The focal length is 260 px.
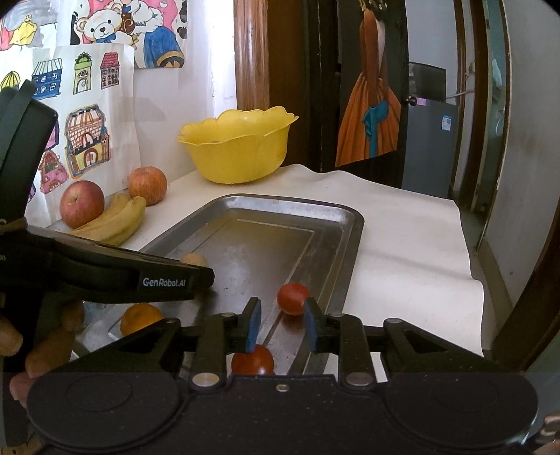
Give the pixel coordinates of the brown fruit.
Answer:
(194, 260)

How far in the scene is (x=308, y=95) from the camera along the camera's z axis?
65.4cm

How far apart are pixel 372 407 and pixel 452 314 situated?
176mm

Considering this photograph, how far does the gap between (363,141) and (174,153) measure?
71.3cm

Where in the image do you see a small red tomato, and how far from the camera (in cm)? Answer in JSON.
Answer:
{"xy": [293, 298], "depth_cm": 18.1}

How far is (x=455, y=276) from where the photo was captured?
0.21m

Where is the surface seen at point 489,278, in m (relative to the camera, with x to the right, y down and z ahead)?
(1.103, 0.194, 1.063)

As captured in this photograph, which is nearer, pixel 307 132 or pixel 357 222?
pixel 357 222

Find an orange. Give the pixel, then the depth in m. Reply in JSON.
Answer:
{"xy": [139, 316], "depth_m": 0.154}

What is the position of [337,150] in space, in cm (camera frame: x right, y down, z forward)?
(18.5, -30.4, 81.9)

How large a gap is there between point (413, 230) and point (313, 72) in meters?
0.56

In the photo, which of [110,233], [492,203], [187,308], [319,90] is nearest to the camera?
[187,308]

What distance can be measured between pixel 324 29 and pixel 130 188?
0.67 m

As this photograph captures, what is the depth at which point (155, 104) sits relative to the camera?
391 mm

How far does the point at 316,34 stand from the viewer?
0.55 meters

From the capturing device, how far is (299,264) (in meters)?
0.24

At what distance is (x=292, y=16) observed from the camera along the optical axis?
0.46 metres

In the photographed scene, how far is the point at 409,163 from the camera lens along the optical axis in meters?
1.50

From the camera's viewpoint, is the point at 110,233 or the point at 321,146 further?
the point at 321,146

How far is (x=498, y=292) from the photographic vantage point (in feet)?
3.04
